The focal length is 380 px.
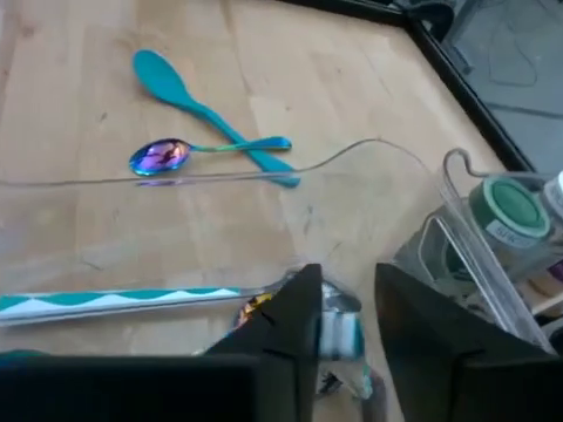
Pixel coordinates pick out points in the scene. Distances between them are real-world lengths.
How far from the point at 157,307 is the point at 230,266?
0.055 meters

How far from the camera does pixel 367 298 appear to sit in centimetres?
27.4

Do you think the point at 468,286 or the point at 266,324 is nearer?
the point at 266,324

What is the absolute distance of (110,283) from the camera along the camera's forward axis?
0.231 m

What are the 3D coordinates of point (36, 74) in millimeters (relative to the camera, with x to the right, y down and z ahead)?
(-191, -107, 310)

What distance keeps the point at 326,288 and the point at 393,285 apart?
0.563ft

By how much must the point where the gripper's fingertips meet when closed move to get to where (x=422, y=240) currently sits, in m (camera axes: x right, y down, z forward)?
(0.068, -0.001, 0.119)

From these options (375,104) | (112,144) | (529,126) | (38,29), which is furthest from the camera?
(529,126)

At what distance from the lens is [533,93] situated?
282.1cm

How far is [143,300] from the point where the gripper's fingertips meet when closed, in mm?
146

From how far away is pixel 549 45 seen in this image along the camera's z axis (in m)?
3.574

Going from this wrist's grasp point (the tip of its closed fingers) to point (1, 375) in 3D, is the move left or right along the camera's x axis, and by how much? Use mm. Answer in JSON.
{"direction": "left", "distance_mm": 45}

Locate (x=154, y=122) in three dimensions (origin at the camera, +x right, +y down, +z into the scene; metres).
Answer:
(-0.103, -0.072, 0.316)

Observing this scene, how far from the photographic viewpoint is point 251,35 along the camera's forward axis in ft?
1.445

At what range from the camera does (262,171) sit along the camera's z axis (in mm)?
319

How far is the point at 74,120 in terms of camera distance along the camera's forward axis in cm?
29.4

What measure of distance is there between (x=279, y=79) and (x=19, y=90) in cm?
22.9

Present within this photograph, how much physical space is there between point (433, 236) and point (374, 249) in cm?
9.3

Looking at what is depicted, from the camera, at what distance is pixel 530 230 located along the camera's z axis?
0.197 meters

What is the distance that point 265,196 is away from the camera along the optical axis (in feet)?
0.999

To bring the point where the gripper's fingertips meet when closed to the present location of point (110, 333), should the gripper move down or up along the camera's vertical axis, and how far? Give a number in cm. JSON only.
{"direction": "down", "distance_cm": 4.8}

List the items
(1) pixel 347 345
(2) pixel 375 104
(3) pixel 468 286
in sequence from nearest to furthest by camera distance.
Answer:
(1) pixel 347 345, (3) pixel 468 286, (2) pixel 375 104

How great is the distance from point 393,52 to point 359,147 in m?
0.238

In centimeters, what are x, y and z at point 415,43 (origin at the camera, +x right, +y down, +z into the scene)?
(20.9, -25.9, 57.3)

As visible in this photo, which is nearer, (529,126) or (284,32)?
(284,32)

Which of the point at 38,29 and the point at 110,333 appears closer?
the point at 110,333

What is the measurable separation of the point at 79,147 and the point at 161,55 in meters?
0.139
